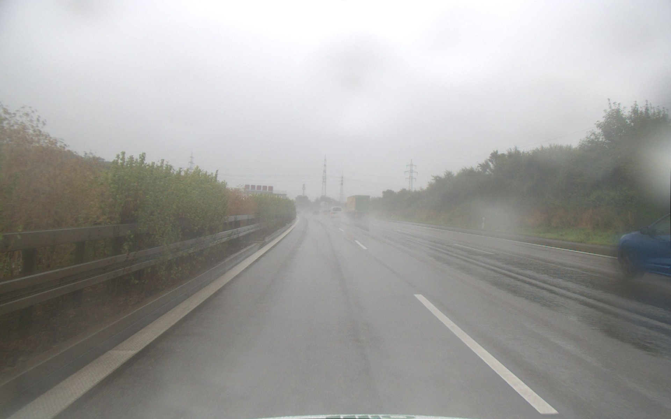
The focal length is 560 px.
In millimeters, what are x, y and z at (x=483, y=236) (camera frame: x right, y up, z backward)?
(12329, -2476, -48939)

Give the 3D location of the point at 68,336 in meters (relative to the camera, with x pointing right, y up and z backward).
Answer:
(-2.86, -1.30, -5.91)

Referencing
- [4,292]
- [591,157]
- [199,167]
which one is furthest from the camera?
[591,157]

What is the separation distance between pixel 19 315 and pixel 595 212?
3601 cm

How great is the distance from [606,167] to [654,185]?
17.9 feet

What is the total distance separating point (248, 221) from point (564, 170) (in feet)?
99.4

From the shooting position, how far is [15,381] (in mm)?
4596

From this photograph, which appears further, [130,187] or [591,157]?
[591,157]

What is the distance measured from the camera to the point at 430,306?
904 centimetres

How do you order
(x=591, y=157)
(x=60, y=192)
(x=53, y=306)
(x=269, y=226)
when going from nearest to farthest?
(x=60, y=192) < (x=53, y=306) < (x=269, y=226) < (x=591, y=157)

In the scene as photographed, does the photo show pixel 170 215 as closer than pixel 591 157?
Yes

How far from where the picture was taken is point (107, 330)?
21.1ft

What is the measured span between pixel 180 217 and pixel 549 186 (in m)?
43.4

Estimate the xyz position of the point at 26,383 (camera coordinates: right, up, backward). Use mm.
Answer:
(-2528, -1365, -4540)

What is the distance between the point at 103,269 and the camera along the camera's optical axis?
7.90 meters

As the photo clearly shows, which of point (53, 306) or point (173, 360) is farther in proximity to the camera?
point (53, 306)

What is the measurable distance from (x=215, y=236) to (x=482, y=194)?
5890 cm

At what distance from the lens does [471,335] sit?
22.6 ft

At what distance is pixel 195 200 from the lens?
11.8 m

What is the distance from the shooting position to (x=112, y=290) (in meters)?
8.97

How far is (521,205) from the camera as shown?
51771 mm

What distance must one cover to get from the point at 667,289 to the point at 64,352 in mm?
10811

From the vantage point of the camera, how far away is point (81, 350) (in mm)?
5656
